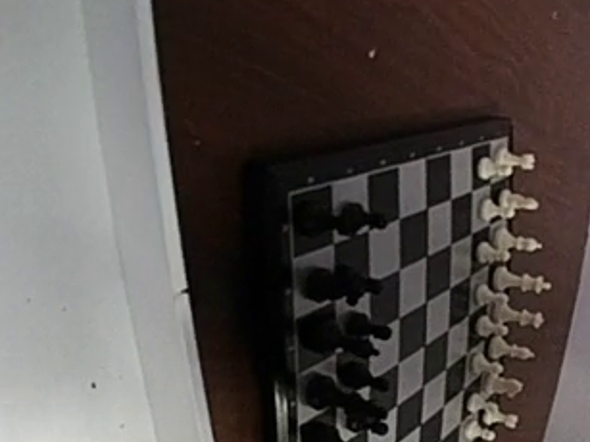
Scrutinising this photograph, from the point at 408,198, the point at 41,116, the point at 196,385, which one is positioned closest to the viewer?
the point at 41,116

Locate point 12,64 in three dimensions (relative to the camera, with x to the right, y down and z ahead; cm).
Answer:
(-9.9, -5.5, 20.8)

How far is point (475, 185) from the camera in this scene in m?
0.46

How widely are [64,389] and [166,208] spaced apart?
0.09 metres

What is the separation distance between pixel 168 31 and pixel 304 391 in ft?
0.64

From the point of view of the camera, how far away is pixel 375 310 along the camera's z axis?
375mm

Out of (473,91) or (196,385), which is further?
(473,91)

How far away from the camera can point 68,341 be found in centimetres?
24.1

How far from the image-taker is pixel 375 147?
0.36 metres

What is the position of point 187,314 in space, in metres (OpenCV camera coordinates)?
(-0.040, 0.035, 0.237)

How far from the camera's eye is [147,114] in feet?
0.70

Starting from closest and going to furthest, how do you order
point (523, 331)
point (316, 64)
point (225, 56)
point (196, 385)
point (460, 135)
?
point (196, 385), point (225, 56), point (316, 64), point (460, 135), point (523, 331)

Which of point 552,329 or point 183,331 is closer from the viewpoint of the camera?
point 183,331

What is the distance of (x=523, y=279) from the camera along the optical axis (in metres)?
0.49

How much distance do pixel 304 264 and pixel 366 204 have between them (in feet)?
0.18

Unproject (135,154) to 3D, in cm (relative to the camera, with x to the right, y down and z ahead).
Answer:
(-5.7, -2.3, 22.4)

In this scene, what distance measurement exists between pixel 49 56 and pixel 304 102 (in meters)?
0.15

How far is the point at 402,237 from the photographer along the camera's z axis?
0.39 meters

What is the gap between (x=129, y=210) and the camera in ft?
0.78

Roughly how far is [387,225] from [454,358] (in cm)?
15.9

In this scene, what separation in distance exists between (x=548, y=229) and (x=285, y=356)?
1.362 feet

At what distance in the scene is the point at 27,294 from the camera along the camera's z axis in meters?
0.23

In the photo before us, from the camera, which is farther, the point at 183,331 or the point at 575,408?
the point at 575,408
